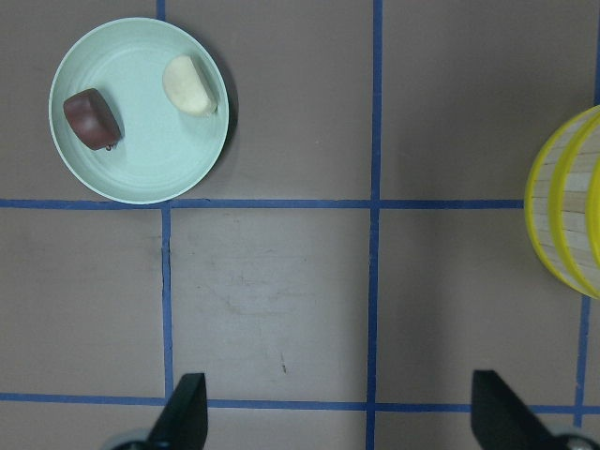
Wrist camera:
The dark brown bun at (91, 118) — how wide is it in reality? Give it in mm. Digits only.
45
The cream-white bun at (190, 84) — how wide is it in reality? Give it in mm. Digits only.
44
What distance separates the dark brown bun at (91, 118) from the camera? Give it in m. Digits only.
0.456
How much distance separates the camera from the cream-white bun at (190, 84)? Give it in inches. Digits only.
17.7
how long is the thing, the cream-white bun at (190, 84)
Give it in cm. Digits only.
6.5
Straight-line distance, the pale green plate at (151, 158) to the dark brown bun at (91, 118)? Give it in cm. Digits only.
7.3
